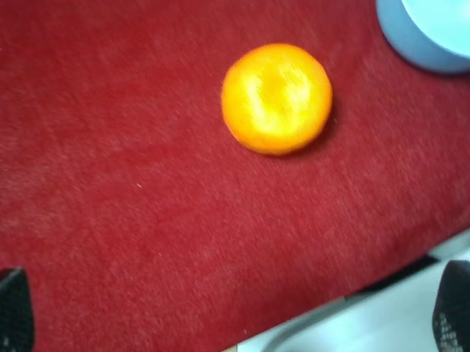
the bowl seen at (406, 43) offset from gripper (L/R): Right 13.2 centimeters.
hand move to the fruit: Right 3.5 centimeters; up 0.2 centimeters; forward 20.1 centimeters.
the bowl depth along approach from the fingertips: 25.6 centimeters.
